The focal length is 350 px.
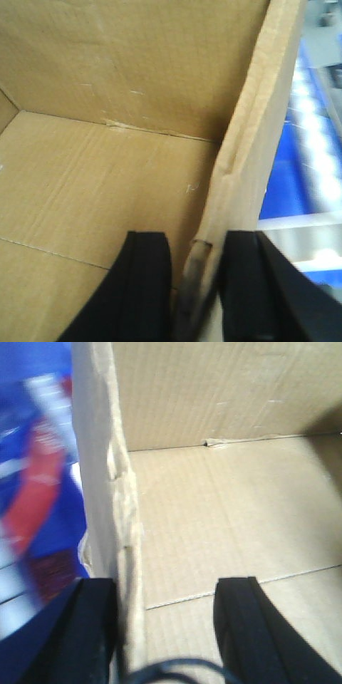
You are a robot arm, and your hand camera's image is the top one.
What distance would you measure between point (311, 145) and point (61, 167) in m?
0.283

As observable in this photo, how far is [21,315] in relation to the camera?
292 mm

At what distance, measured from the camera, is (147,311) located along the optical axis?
0.260 ft

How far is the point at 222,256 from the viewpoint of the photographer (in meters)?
0.104

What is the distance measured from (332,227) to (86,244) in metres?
0.228

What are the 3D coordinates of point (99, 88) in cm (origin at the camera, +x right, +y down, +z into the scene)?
(-6.9, -8.1, 34.4)

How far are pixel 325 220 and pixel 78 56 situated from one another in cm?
27.6

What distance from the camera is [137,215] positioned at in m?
0.322

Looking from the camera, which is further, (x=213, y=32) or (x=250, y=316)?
(x=213, y=32)

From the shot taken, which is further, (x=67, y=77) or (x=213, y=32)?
(x=67, y=77)

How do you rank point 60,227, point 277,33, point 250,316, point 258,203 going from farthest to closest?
point 60,227
point 258,203
point 277,33
point 250,316

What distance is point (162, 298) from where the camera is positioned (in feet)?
0.278

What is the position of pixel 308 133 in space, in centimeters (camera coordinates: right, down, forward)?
(17.1, -4.7, 43.0)

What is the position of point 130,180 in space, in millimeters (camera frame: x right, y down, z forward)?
(-39, 9, 345)

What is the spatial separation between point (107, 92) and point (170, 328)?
0.927 feet

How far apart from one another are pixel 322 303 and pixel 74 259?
264 millimetres

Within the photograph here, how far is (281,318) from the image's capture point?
0.076 meters

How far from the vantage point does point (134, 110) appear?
338mm

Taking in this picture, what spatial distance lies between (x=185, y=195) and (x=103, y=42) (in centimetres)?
14.8

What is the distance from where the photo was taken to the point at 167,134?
36.3cm

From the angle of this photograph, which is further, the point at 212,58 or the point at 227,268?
the point at 212,58

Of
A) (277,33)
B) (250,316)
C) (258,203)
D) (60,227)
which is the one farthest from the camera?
(60,227)

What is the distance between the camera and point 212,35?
245 millimetres
